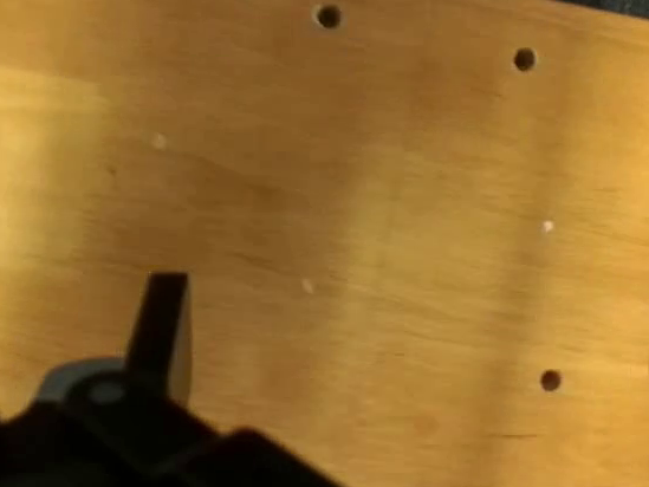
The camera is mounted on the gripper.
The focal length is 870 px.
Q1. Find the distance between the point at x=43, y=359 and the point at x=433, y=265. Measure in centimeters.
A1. 16.7cm

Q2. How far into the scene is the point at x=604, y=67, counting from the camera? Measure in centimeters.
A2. 37.8cm

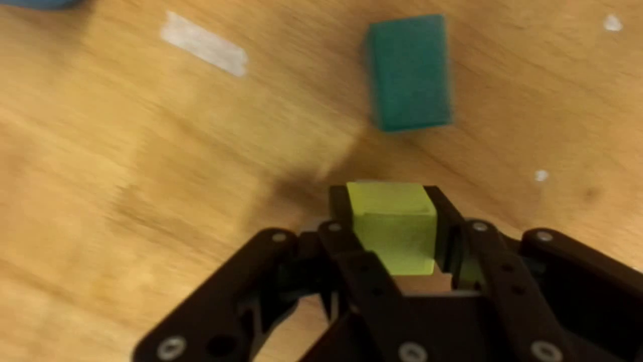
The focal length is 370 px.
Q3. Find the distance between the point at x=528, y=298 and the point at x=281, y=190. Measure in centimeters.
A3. 12.5cm

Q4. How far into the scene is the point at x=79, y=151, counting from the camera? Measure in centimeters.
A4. 18.7cm

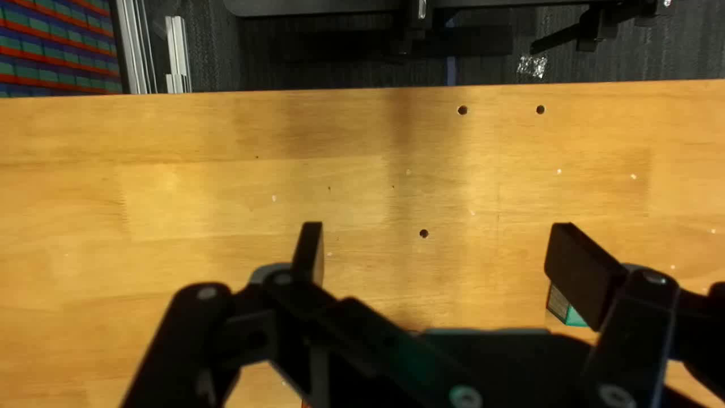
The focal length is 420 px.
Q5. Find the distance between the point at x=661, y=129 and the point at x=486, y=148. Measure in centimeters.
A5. 19.8cm

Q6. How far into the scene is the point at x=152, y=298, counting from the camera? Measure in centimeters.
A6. 43.6cm

